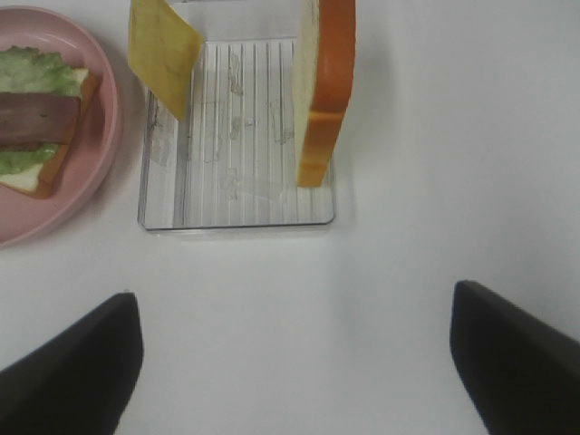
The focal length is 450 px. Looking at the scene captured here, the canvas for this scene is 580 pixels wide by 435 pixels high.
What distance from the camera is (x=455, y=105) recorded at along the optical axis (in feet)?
1.190

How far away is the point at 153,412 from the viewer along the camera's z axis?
0.307 meters

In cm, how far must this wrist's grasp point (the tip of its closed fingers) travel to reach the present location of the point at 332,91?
14.3

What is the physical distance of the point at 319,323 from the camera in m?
0.318

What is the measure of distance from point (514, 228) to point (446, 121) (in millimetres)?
96

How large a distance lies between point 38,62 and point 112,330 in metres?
0.342

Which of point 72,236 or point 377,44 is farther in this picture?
point 377,44

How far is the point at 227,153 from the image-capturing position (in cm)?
36.2

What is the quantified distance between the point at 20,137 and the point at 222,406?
24.4 cm

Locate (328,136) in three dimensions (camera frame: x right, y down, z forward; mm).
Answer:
(23, -39, 268)

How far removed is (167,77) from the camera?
13.63 inches

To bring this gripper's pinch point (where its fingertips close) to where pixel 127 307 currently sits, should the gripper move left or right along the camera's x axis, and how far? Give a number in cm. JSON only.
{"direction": "left", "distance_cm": 4.0}

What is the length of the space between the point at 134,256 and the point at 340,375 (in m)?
0.172

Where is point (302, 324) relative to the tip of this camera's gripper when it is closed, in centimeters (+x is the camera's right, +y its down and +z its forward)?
(0.8, 5.5, 19.8)

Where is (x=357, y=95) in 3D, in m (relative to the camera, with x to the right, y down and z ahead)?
(0.055, -0.087, 0.371)

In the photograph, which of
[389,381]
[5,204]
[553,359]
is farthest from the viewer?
[5,204]

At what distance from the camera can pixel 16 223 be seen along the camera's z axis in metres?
0.348

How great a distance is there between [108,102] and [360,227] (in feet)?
0.737

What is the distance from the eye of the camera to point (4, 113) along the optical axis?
1.137 ft

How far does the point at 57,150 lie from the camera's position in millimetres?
345

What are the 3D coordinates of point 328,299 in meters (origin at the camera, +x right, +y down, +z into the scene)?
(0.027, 0.070, 0.323)

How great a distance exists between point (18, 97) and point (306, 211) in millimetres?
238

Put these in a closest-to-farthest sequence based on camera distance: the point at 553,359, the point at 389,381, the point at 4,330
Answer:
the point at 553,359 → the point at 389,381 → the point at 4,330

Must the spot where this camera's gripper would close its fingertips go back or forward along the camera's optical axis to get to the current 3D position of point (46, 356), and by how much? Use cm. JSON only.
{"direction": "back", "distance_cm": 3.4}

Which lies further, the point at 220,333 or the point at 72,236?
the point at 72,236

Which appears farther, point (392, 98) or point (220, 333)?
point (392, 98)

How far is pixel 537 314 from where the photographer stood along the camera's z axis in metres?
0.312
